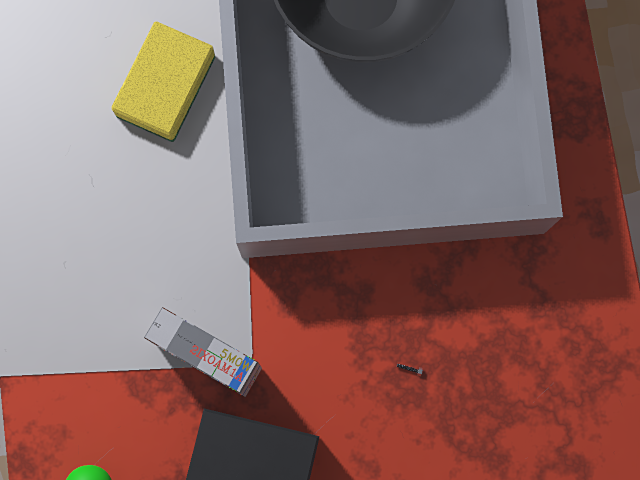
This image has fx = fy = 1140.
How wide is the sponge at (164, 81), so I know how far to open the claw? 2.4 in
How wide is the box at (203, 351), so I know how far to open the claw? 1.1 in
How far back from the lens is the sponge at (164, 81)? 38.3 in
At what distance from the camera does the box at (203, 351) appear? 34.8 in
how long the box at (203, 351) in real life 3.5 in
